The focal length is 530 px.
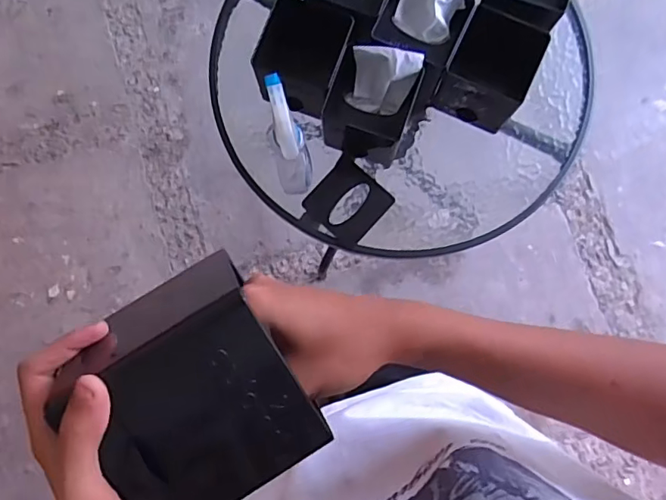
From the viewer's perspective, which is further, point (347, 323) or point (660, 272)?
point (660, 272)

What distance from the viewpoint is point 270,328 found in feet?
1.04

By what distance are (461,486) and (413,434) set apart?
91 millimetres

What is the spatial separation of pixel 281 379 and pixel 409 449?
153 millimetres

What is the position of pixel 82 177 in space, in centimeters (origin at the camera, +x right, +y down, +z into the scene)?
(-71.8, -20.7, 151.4)

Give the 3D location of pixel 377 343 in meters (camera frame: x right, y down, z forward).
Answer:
(0.027, 0.057, 0.322)

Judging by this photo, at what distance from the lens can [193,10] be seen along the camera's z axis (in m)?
1.59

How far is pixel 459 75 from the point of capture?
76.5cm

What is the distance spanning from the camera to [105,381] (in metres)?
0.26

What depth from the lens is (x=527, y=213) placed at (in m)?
0.80

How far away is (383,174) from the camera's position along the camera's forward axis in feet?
2.61

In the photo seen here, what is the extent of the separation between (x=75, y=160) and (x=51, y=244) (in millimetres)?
248

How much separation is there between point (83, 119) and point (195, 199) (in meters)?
0.41

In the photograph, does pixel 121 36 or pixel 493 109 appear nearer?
pixel 493 109

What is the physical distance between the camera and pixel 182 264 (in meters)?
1.50

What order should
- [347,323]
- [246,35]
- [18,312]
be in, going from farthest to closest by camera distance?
1. [18,312]
2. [246,35]
3. [347,323]

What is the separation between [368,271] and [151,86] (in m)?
0.84

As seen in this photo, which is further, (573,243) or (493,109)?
(573,243)

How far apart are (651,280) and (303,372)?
148.9cm

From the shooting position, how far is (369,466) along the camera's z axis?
0.40m

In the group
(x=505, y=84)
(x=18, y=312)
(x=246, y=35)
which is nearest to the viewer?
(x=505, y=84)

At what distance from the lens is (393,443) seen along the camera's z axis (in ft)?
1.34

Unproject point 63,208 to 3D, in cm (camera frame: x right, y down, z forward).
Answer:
(-76.6, -11.7, 150.1)
